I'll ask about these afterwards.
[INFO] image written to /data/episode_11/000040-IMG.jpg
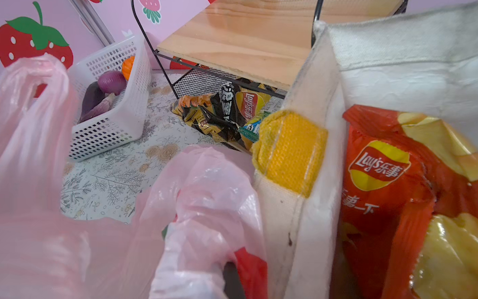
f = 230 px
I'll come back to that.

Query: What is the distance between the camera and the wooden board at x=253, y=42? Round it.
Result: 27 centimetres.
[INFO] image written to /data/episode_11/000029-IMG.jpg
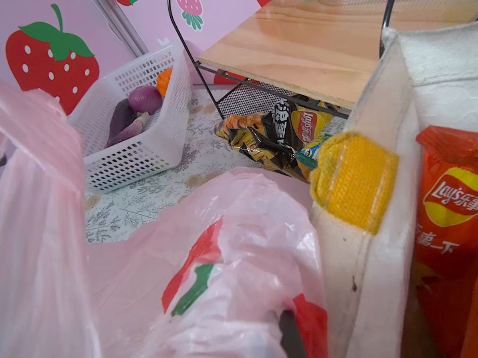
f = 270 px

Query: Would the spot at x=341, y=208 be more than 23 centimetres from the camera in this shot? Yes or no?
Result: No.
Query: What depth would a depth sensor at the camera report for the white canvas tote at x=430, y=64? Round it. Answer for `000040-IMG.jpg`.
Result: 13 centimetres.
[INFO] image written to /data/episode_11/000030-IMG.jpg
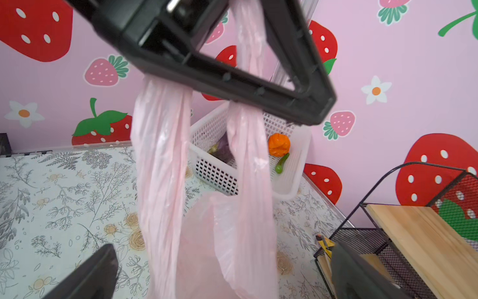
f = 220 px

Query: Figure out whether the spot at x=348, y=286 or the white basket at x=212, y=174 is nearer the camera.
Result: The spot at x=348, y=286.
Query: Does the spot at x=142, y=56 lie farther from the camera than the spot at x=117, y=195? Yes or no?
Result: No.
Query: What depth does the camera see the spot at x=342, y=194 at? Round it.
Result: 63 centimetres.
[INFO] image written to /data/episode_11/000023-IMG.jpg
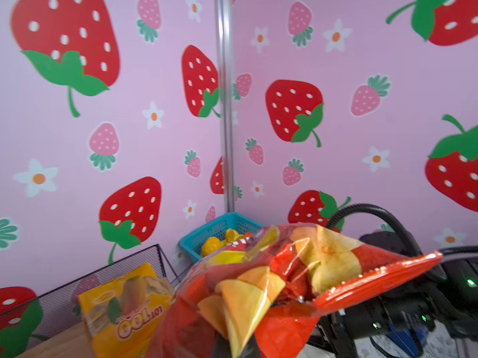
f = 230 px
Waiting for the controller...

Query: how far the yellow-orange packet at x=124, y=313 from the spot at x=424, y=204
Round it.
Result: 70 centimetres.
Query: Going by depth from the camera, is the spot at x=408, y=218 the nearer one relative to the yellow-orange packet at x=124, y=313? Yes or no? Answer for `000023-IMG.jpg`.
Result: No.
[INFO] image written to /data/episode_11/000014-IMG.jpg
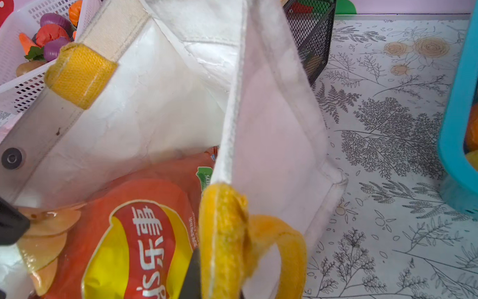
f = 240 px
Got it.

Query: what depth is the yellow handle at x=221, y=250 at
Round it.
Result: 6 centimetres.
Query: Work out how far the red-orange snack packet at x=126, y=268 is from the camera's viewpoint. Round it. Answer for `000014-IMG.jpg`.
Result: 13 centimetres.
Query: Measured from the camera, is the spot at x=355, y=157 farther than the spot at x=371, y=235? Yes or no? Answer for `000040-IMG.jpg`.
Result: No.
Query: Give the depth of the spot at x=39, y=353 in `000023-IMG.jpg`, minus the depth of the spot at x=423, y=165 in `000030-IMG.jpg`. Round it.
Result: -12 centimetres.
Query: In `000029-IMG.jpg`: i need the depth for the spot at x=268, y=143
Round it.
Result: 34 centimetres.
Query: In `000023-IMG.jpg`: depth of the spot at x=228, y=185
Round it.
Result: 90 centimetres.
